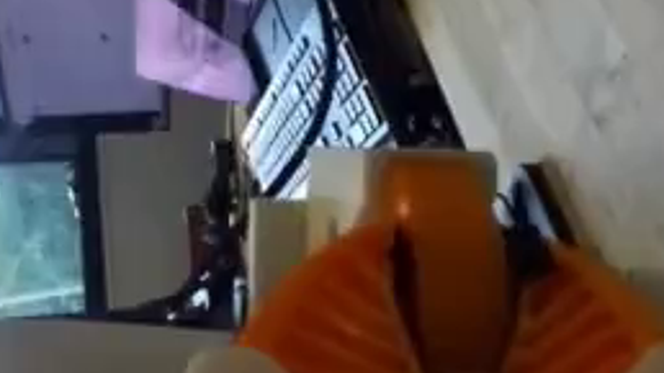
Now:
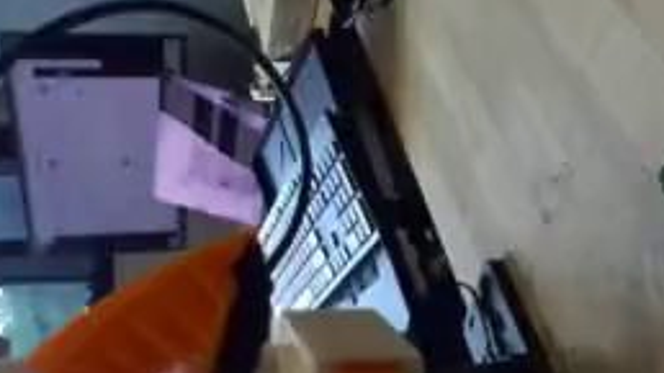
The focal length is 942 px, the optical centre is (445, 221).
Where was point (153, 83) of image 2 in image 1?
out of view
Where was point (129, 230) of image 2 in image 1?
[111, 109]
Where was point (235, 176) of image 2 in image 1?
[223, 54]
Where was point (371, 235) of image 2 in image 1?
[379, 127]
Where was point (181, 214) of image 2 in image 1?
[165, 94]
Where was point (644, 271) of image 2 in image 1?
out of view
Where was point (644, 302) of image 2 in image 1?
out of view
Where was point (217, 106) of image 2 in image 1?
out of view
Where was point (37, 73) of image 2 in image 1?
out of view
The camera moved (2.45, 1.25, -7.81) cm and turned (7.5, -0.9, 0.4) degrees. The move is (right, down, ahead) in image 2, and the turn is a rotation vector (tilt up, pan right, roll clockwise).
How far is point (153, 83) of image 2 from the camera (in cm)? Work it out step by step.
Same point in image 1: out of view, so can't triangulate
Depth by eye ≈ 209.6 cm
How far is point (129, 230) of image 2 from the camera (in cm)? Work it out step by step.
Same point in image 1: (111, 109)
Lens distortion: small
With the camera's turn undone = (111, 109) rotated by (-7.5, 0.9, -0.4) degrees = (129, 235)
Disparity in y = 235 - 230 = 5 px, too small to triangulate
Depth by eye ≈ 222.1 cm
